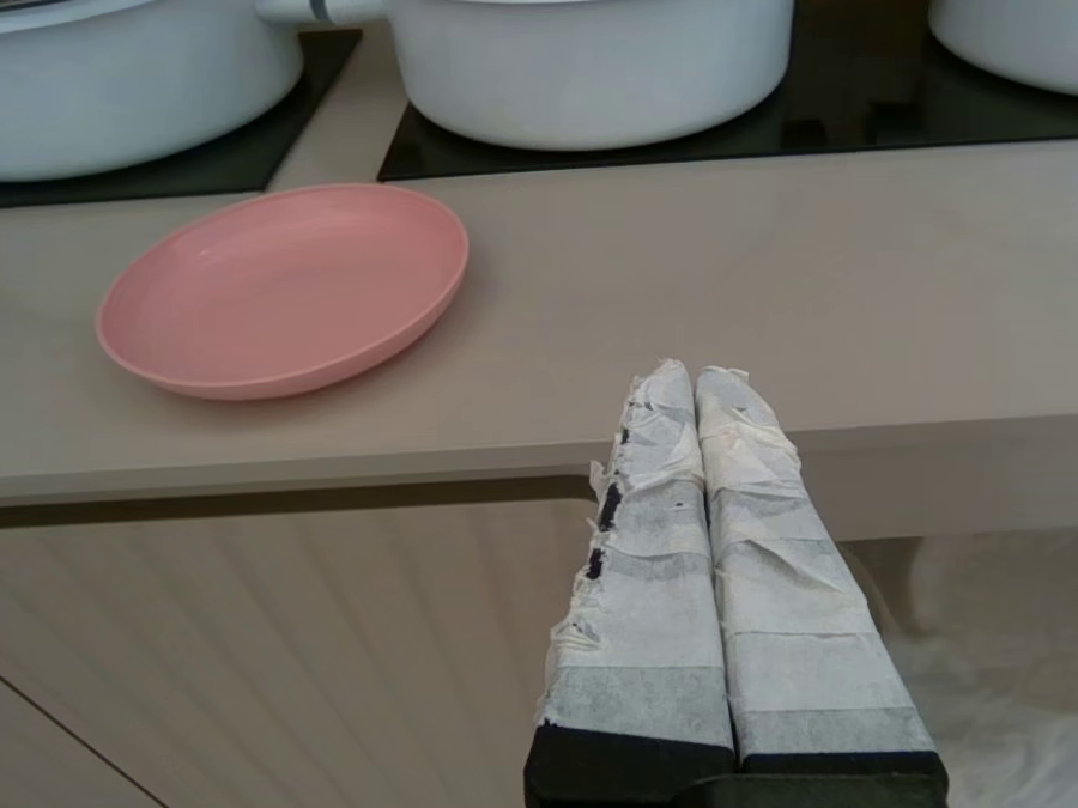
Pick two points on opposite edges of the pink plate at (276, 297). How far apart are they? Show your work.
Real size: about 19.1 cm
Edge pixels: (108, 353), (466, 234)
Apparent size = sqrt((466 - 108)^2 + (353 - 234)^2) = 377 px
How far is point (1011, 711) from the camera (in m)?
0.685
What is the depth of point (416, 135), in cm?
59.0
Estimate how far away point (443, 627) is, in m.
0.453
